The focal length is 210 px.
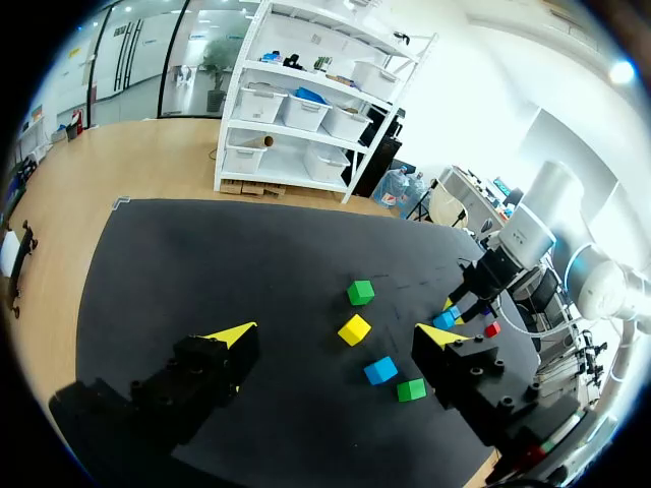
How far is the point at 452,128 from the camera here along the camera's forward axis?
7.131 feet

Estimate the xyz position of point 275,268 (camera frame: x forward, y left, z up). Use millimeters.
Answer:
(327, 94, -32)

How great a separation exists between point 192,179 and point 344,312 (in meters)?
1.684

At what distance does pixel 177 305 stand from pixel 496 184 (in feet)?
11.872

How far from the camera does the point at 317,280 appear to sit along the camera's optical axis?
34.7 centimetres

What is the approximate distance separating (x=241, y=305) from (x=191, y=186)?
1.540m

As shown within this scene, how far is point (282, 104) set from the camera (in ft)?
3.949

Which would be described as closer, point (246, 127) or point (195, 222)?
point (195, 222)

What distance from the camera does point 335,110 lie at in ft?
4.208

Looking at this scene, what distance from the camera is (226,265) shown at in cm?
29.1

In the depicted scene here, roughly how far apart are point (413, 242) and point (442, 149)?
101.98 inches

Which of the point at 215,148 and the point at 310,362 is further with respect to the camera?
the point at 215,148

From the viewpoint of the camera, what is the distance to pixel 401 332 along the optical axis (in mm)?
341

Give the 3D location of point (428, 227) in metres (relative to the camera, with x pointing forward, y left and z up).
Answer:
(0.666, -0.313, 0.071)

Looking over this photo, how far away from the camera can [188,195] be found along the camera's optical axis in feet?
4.130

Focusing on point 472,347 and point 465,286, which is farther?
point 465,286

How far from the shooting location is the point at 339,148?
1737 mm

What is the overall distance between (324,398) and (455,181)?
3.239m

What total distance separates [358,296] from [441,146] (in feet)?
9.357

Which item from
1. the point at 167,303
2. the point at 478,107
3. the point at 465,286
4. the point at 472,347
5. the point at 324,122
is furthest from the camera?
the point at 478,107

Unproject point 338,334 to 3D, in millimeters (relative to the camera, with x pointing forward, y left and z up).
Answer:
(296, -4, -127)

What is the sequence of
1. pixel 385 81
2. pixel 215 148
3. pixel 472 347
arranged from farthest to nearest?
1. pixel 215 148
2. pixel 385 81
3. pixel 472 347

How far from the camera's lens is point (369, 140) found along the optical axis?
1.577 m
